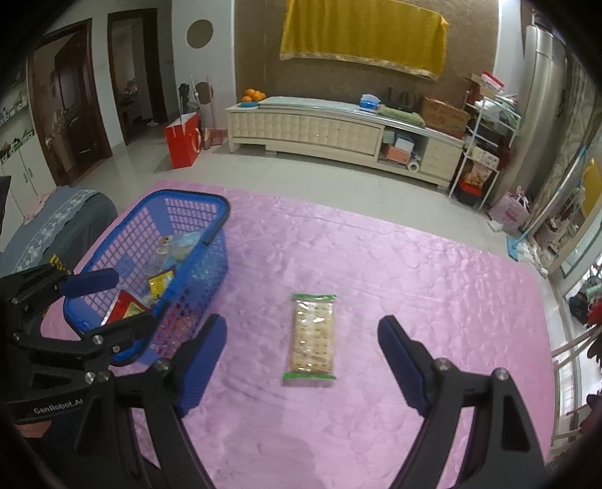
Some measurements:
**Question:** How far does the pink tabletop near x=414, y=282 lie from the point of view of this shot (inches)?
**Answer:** 14.9 in

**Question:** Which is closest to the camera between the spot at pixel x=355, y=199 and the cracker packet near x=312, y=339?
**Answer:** the cracker packet near x=312, y=339

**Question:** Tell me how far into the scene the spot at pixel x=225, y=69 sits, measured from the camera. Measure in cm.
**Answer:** 137.7 cm

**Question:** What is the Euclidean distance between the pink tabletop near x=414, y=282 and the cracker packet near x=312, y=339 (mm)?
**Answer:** 215 mm

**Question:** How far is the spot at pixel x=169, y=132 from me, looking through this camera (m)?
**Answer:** 1.258 m

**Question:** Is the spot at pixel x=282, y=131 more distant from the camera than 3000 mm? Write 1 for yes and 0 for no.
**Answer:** 0

